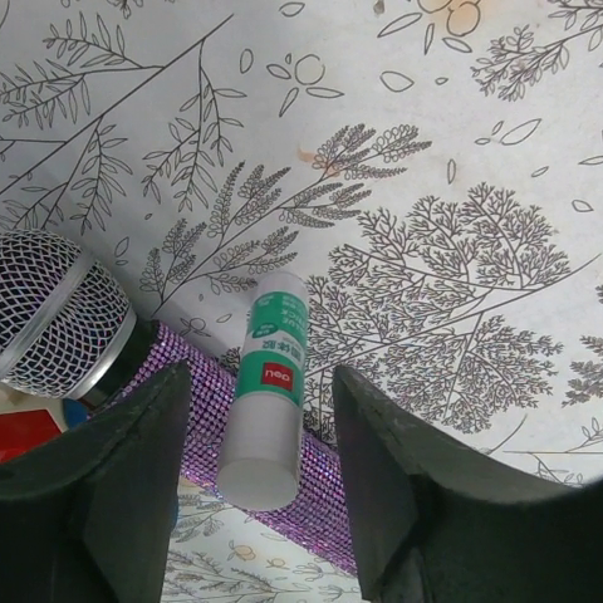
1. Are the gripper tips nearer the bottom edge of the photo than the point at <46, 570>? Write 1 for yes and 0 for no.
0
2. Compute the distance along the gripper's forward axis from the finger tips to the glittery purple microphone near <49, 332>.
12 mm
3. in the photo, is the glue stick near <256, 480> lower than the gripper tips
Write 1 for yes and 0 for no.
1
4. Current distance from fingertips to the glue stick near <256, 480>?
33 mm
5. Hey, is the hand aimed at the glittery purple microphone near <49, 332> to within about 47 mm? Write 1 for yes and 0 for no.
0
